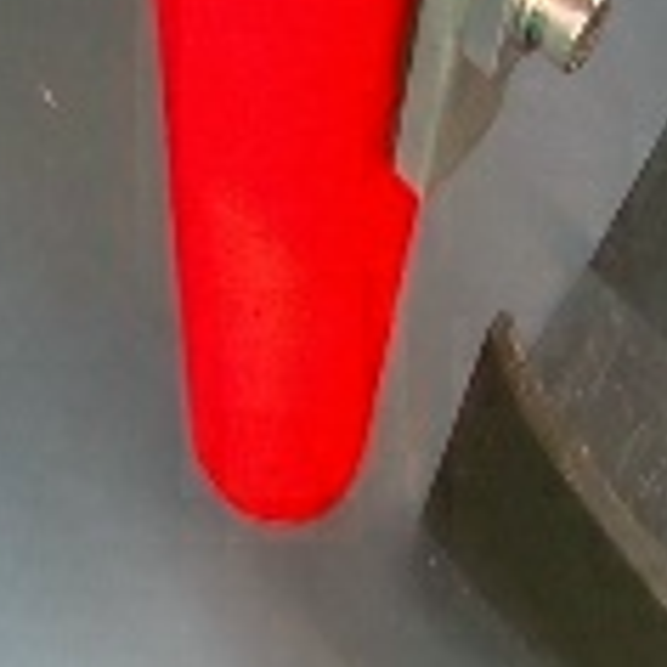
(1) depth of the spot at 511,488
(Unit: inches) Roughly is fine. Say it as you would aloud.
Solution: eight inches
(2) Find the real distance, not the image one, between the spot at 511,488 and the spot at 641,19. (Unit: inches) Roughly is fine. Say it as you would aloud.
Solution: seven inches
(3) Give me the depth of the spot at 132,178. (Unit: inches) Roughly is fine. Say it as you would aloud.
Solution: eleven inches
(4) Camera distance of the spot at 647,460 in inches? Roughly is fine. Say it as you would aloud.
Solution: ten inches
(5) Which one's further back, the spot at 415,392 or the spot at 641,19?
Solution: the spot at 641,19
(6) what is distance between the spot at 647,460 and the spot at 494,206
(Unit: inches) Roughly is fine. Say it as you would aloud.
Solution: three inches
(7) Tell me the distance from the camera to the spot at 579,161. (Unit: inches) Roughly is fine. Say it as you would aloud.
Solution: eleven inches
